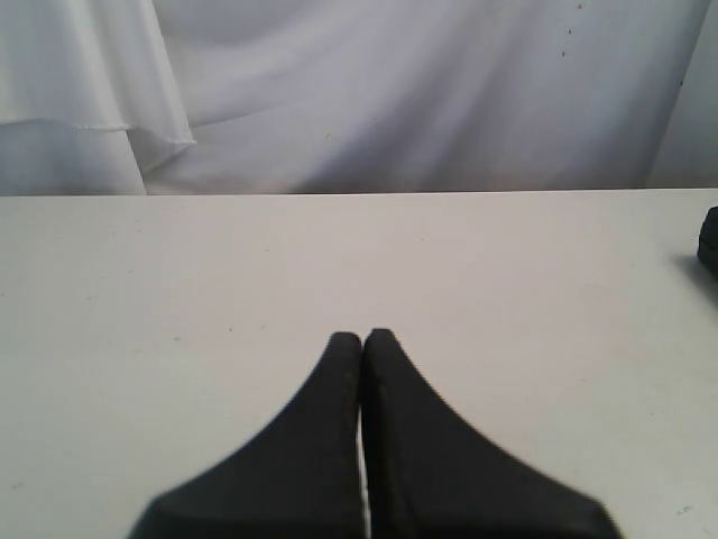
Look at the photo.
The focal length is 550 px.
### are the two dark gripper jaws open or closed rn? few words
closed, or almost closed

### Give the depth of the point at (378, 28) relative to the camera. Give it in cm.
76.1 centimeters

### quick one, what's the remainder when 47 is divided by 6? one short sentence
The remainder is 5.

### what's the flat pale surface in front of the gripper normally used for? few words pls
putting things on to work

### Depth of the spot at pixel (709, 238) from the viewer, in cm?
47.7 centimeters

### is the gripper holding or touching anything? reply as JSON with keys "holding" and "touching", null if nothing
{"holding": null, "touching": null}

